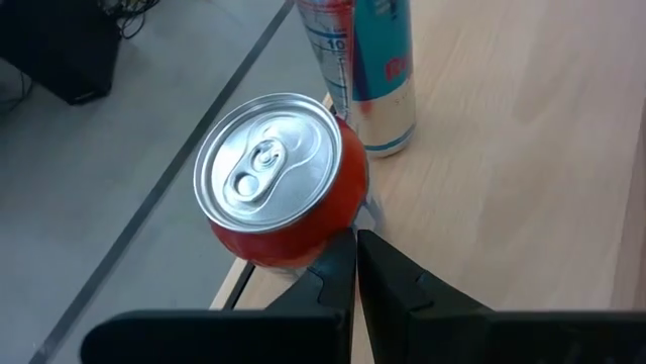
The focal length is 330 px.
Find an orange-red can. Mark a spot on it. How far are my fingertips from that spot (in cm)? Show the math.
Where the fingertips would meet: pixel (356, 242), depth ≈ 11.0 cm
Orange-red can: pixel (284, 193), depth ≈ 10.6 cm
Forward = object depth - fingertip depth = 10.6 - 11.0 = -0.4 cm
Right of the fingertips ≈ -2.4 cm
Down from the fingertips ≈ -1.6 cm
Distance = √(forward² + right² + down²) = √((-0.4)² + (-2.4)² + (-1.6)²) = 2.9 cm
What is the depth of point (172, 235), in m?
1.367
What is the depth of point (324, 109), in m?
0.113
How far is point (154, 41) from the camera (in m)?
2.010
